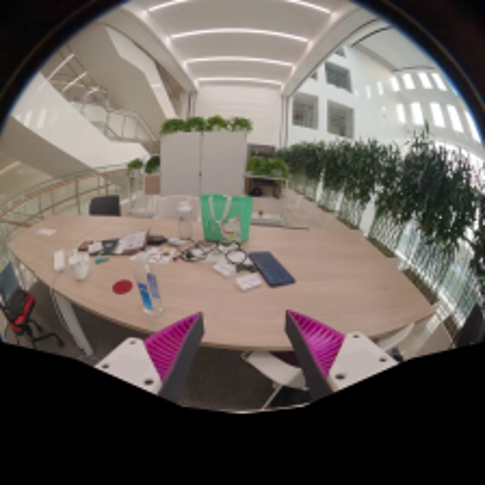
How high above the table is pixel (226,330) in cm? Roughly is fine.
0
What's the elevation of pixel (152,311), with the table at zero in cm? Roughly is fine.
3
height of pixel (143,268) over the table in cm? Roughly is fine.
18
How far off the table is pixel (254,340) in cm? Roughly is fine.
0
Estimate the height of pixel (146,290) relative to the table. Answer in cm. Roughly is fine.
11
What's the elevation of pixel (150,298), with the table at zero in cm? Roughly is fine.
8
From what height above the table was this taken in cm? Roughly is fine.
45
